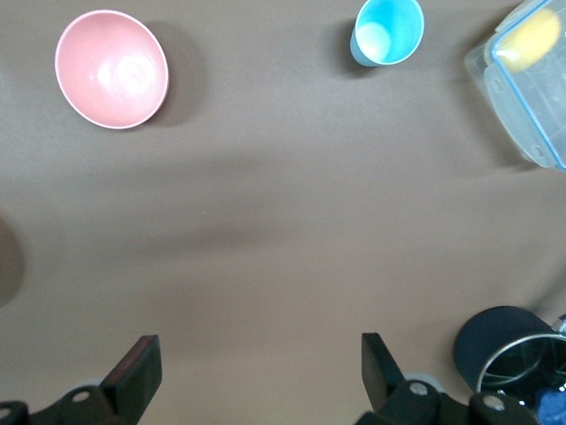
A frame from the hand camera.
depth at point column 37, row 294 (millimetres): 544
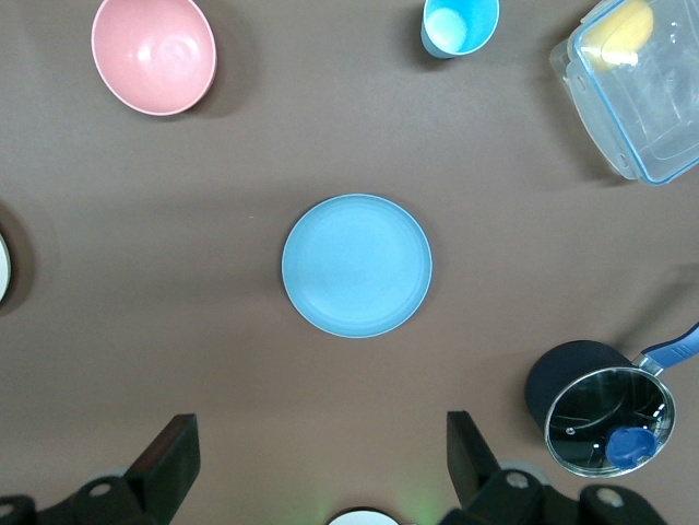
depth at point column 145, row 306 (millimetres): 603
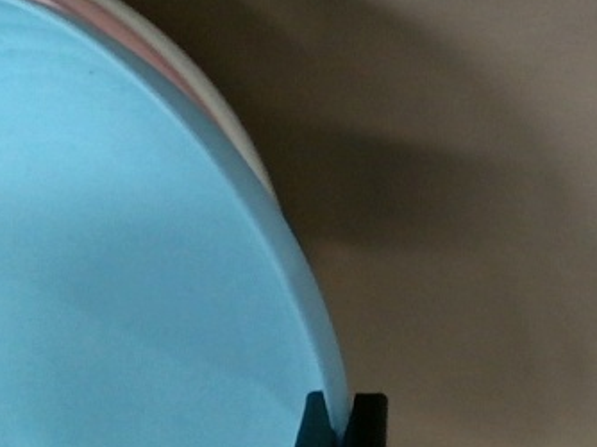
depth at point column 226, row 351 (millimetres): 191
